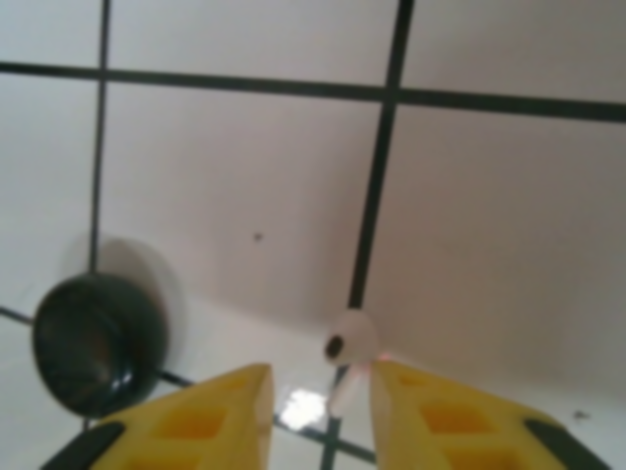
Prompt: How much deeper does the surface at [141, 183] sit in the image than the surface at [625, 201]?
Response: Around 4.7 centimeters

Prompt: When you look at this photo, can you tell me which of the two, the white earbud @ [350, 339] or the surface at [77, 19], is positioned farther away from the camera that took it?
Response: The surface at [77, 19]

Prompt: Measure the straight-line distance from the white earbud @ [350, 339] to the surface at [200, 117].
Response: Around 8.0 centimeters

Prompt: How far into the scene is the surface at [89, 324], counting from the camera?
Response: Around 12.2 centimeters

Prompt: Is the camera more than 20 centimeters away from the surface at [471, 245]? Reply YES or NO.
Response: NO

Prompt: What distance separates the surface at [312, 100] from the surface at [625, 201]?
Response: Around 7.8 centimeters

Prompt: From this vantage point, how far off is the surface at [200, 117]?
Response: Around 11.9 centimeters

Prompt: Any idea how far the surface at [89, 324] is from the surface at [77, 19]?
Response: Around 10.4 centimeters

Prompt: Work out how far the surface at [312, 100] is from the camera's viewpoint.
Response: Around 10.6 centimeters

